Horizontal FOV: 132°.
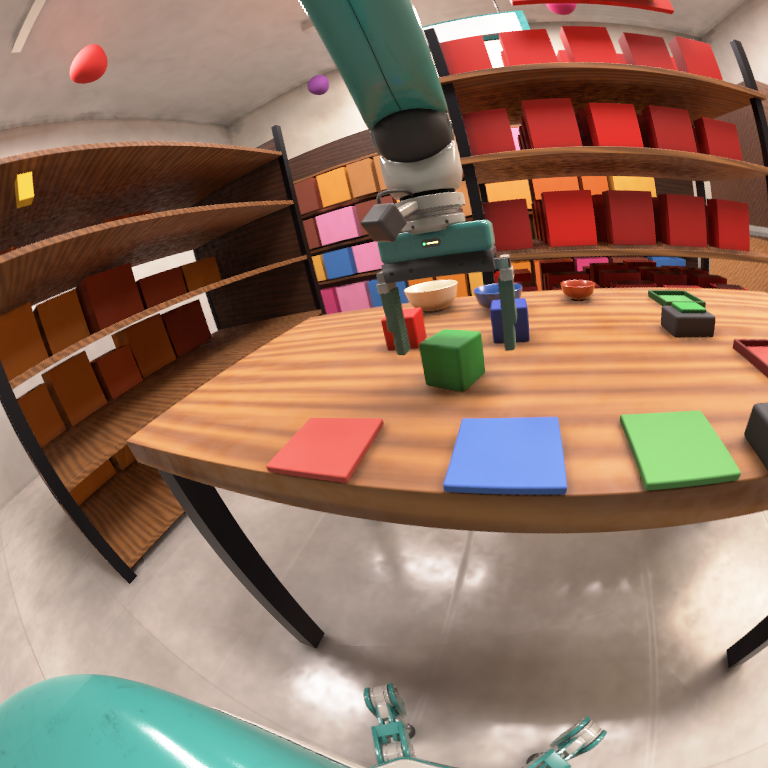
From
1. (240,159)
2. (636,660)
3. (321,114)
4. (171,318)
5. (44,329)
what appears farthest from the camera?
(321,114)

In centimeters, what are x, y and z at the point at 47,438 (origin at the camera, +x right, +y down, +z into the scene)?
(-209.9, 34.0, 130.4)

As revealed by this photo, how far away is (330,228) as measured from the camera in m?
3.799

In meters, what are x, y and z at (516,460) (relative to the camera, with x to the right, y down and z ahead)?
(0.100, 0.058, 0.234)

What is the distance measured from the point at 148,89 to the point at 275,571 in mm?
5282

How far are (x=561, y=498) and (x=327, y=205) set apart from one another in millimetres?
4264

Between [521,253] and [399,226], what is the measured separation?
4.021ft

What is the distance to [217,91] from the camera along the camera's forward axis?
3.098 metres

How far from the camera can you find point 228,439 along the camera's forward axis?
380mm

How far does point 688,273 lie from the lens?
131.0 cm

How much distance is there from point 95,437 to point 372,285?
3434 millimetres

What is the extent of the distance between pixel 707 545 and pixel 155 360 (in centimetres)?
325.4

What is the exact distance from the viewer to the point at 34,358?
1.239 m

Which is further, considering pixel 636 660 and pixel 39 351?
pixel 39 351

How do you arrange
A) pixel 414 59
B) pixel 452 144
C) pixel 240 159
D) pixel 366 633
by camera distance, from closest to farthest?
pixel 414 59, pixel 452 144, pixel 366 633, pixel 240 159

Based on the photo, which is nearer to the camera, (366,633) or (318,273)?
(366,633)

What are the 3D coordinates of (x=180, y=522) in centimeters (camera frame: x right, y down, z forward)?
(-101.7, 69.2, 135.6)

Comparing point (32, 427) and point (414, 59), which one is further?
point (32, 427)

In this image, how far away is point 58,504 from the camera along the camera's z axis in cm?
159.9

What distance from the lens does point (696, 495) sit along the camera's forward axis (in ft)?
0.519

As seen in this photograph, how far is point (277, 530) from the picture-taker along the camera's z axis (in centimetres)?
124.5

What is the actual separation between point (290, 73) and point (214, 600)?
19.467 feet

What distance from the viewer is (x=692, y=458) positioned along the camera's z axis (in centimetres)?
17.0
